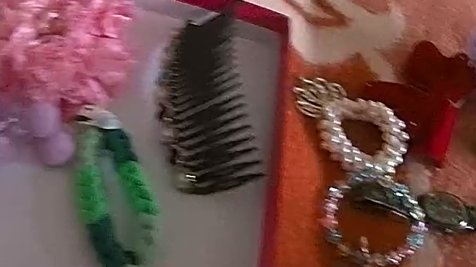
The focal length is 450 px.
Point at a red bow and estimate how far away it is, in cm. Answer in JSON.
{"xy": [433, 95], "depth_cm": 29.6}
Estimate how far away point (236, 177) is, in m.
0.211
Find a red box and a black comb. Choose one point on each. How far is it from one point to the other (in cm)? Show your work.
Red box: at (268, 153), depth ≈ 22.7 cm
Black comb: at (209, 116), depth ≈ 22.4 cm
Difference across the image ≈ 3.5 cm
Depth difference = 22.7 - 22.4 = 0.3 cm
Straight-line distance = sqrt(difference across the image^2 + depth difference^2) = sqrt(3.5^2 + 0.3^2) = 3.5 cm
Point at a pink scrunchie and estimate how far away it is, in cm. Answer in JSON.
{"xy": [58, 37], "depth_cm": 20.7}
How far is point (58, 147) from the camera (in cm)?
19.8
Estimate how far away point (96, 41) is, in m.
0.222
